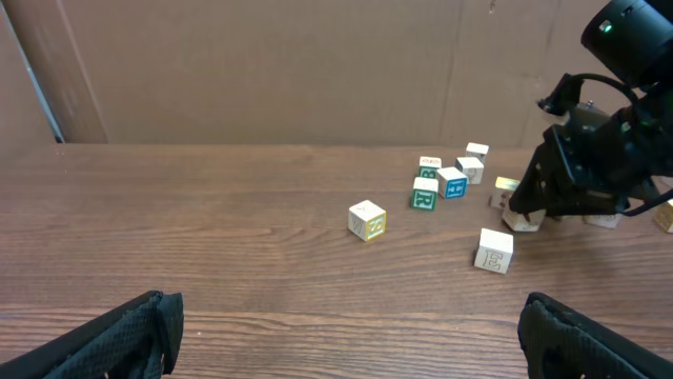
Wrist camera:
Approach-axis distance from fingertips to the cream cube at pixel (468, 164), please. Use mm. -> Approximately 384 millimetres
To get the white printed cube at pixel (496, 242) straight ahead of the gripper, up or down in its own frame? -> Down
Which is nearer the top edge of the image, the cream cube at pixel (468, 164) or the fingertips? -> The cream cube at pixel (468, 164)
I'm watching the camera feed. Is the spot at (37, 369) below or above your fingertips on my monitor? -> Below
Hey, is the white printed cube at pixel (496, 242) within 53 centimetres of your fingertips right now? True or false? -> True
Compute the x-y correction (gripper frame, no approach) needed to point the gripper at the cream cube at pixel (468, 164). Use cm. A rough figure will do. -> Right: 19 centimetres and down: 11 centimetres
